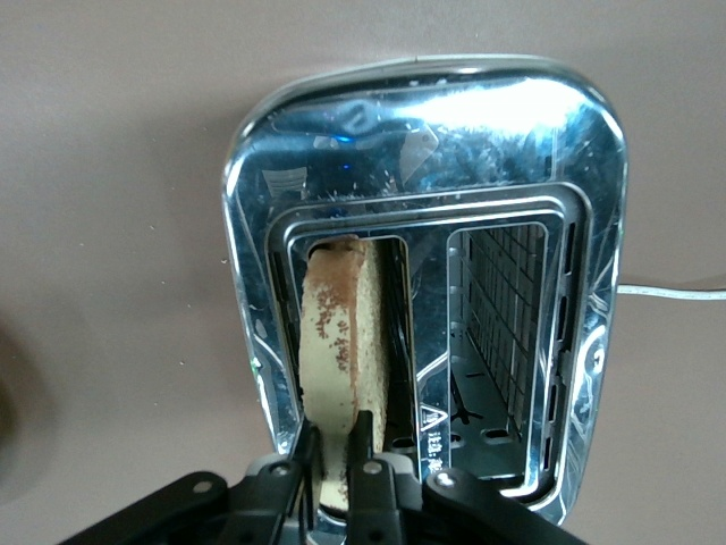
Could you work out the distance between pixel 32,231 and pixel 250,421? [centimetres] Leave out the unit. -> 24.6
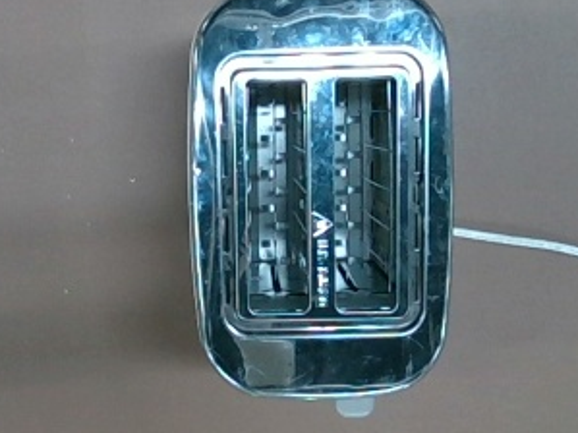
Could you work out the distance between pixel 107,43 and pixel 242,86? [centimetres] Leave out the unit. -> 21.8
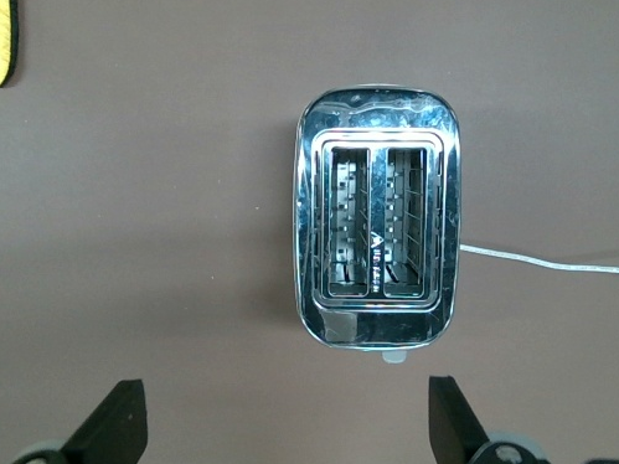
Could you work out the distance between pixel 114,66 and pixel 246,138? [centimetres] Leave out the unit. -> 19.3
